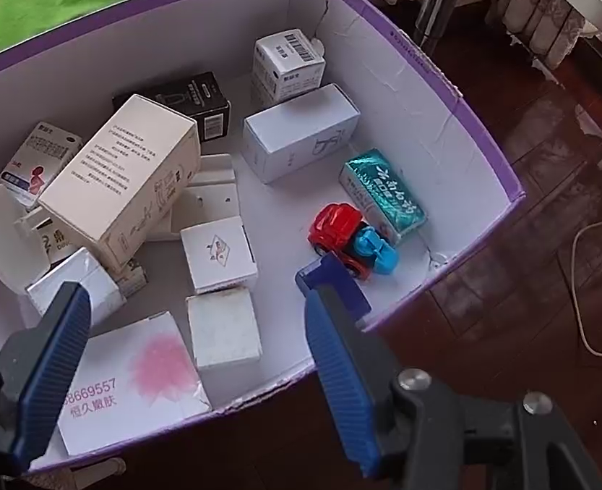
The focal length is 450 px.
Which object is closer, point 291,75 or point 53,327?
point 53,327

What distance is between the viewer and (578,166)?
1.228 metres

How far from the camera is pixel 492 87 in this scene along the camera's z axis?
1267 millimetres

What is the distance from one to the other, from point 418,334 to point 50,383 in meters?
0.937

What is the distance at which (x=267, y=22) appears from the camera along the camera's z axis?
13.13 inches

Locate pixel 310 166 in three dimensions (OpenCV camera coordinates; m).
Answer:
(0.008, -0.061, 0.349)

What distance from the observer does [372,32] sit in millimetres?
285

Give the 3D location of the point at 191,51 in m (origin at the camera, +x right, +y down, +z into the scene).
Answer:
(-0.081, -0.150, 0.315)

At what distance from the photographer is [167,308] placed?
28.1 centimetres

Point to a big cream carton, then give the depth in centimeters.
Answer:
(119,179), 23.3 centimeters

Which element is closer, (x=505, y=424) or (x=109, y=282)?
(x=505, y=424)

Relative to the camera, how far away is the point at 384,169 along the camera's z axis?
32.6cm

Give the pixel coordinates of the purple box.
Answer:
[409,34]

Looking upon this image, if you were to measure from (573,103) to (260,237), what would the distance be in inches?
59.93

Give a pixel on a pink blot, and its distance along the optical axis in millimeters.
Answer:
(170, 368), 242 millimeters

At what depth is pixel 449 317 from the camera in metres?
0.970

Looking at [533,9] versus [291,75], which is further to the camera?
[533,9]

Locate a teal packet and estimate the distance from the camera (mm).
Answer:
(384, 195), 318 mm

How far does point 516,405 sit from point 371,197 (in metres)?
0.246

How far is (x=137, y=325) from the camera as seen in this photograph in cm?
24.7

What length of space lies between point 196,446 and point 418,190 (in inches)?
27.70
